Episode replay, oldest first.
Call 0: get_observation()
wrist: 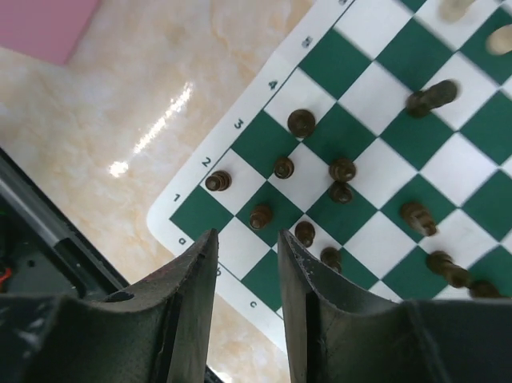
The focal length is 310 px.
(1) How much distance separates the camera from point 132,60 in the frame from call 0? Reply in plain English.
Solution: The camera's distance to point 132,60 in the frame from call 0 comes out to 23.7 centimeters.
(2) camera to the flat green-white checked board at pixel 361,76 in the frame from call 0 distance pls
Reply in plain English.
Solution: The picture puts the flat green-white checked board at pixel 361,76 in the frame from call 0 at a depth of 21.3 centimeters.
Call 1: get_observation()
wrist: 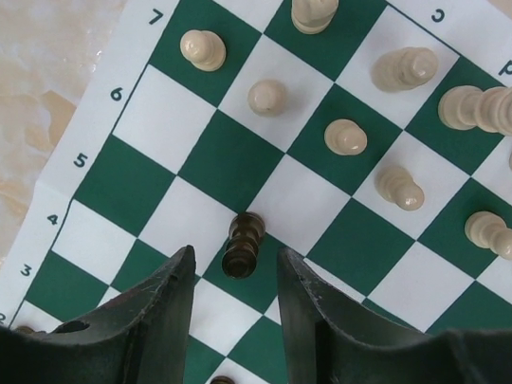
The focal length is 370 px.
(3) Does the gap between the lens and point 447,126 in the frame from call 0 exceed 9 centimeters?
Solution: Yep.
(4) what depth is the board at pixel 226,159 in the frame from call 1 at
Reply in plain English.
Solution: The board at pixel 226,159 in the frame from call 1 lies at roughly 17.4 centimeters from the camera.
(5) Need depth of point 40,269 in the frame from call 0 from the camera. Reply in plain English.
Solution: Point 40,269 in the frame from call 0 has a depth from the camera of 26.2 centimeters.
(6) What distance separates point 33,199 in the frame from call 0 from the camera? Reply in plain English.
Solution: The depth of point 33,199 in the frame from call 0 is 27.0 centimeters.
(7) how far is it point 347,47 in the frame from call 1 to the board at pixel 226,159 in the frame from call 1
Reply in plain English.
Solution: As the crow flies, point 347,47 in the frame from call 1 to the board at pixel 226,159 in the frame from call 1 is 7.1 centimeters.
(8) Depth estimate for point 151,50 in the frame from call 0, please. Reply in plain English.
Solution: Seen from the camera, point 151,50 in the frame from call 0 lies at a depth of 23.4 centimeters.
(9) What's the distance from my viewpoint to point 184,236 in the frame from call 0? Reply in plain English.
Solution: Relative to the camera, point 184,236 in the frame from call 0 sits at a depth of 24.8 centimeters.
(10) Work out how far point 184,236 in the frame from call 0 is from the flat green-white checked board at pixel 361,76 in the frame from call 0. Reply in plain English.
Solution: The Euclidean distance from point 184,236 in the frame from call 0 to the flat green-white checked board at pixel 361,76 in the frame from call 0 measures 17.6 centimeters.
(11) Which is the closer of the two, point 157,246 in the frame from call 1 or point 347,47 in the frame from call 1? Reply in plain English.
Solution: Between point 157,246 in the frame from call 1 and point 347,47 in the frame from call 1, the one more in the foreground is point 347,47 in the frame from call 1.
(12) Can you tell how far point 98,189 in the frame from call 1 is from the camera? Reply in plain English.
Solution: From the lens, point 98,189 in the frame from call 1 is about 18.0 centimeters away.
